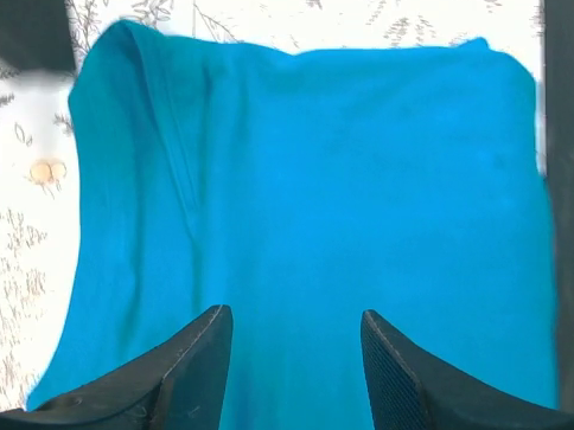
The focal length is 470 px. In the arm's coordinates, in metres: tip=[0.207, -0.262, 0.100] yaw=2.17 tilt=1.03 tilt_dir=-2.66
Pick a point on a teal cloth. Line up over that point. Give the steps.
Teal cloth: pixel (304, 191)
Spot straight below the gripper: (268, 320)
Error right in the image ≈ 0.015 m
Error up in the image ≈ 0.059 m
Image right, in the arm's axes = (cos(yaw), sin(yaw)) = (cos(2.17), sin(2.17)) = (-0.564, 0.826)
Image up, in the arm's axes = (-sin(yaw), cos(yaw)) = (-0.826, -0.564)
Move = error right × image right + error up × image up = 0.015 × (-0.564, 0.826) + 0.059 × (-0.826, -0.564) = (-0.057, -0.021) m
New position = tip + move = (0.207, -0.262) + (-0.057, -0.021) = (0.150, -0.283) m
Distance to move = √((-0.057)² + (-0.021)²) = 0.061 m
Lined up to begin with (within 0.02 m)? 0.061 ≥ 0.02, so no
